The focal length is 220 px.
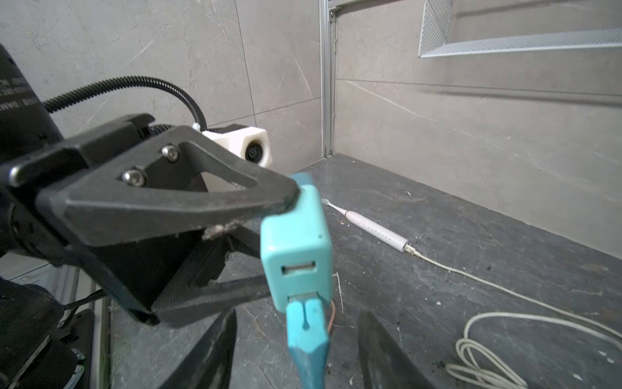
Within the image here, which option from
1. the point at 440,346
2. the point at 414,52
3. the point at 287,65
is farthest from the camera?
the point at 287,65

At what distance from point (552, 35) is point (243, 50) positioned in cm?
58.6

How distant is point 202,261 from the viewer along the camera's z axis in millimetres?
129

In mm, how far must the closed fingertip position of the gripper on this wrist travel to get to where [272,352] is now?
245

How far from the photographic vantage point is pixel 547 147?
400 mm

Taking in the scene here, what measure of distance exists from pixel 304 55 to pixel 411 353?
70.7 cm

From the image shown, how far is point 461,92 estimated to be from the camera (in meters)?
0.471

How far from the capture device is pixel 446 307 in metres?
0.319

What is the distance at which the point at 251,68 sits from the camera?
582mm

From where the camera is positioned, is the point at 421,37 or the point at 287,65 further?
the point at 287,65

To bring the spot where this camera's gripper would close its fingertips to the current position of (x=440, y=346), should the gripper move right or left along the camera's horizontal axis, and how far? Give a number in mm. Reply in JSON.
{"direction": "right", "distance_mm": 181}

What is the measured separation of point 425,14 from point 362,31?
0.262 m

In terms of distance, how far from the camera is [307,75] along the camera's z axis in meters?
0.690

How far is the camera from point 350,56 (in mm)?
655

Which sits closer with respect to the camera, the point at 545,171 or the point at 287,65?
the point at 545,171

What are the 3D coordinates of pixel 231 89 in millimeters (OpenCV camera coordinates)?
(-180, -257, 572)

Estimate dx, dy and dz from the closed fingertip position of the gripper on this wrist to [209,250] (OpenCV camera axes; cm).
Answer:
(-5.6, -1.9, 4.0)

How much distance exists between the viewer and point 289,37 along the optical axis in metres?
0.612

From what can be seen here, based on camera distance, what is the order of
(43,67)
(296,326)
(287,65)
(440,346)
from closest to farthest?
1. (296,326)
2. (440,346)
3. (43,67)
4. (287,65)

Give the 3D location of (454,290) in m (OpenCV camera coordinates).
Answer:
(0.242, 0.138, 0.337)

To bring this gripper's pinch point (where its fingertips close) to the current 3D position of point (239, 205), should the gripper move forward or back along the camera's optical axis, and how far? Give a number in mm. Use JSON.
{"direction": "back", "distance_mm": 17}

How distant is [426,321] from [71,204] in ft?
1.246

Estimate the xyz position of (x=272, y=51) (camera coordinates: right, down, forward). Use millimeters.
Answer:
(-74, -369, 599)

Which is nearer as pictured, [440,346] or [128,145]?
[128,145]

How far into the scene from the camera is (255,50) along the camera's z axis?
573 millimetres

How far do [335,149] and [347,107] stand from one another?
6.12 inches

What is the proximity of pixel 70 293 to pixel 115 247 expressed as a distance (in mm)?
461
